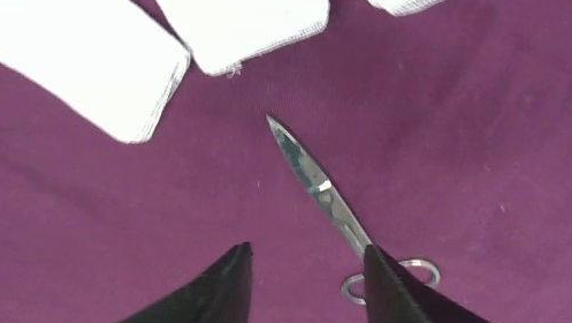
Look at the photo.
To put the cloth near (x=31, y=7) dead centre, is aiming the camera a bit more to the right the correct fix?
No.
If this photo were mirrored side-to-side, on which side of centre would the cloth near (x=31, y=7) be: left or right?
Right.
